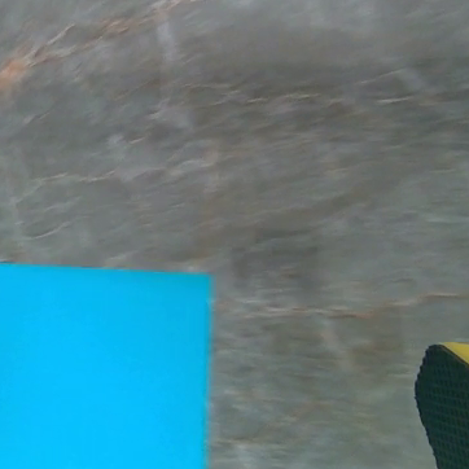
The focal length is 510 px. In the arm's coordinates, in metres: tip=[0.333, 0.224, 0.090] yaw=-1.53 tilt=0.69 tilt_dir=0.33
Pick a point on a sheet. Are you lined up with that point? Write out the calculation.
Sheet: at (9, 372)
Where the gripper would land, going straight down: (223, 326)
Gap right in the picture ~ -0.074 m
Gap up in the picture ~ -0.017 m
Picture right, in the arm's axes = (cos(yaw), sin(yaw)) = (cos(-1.53), sin(-1.53)) = (0.041, -0.999)
Picture up, in the arm's axes = (-sin(yaw), cos(yaw)) = (0.999, 0.041)
Move = gap right * picture right + gap up * picture up = -0.074 * (0.041, -0.999) + (-0.017) * (0.999, 0.041) = (-0.020, 0.073) m
New position = tip + move = (0.333, 0.224) + (-0.020, 0.073) = (0.313, 0.297) m
Distance to move = sqrt((-0.020)**2 + 0.073**2) = 0.076 m
Lined up (within 0.02 m)? 0.076 >= 0.02, so no
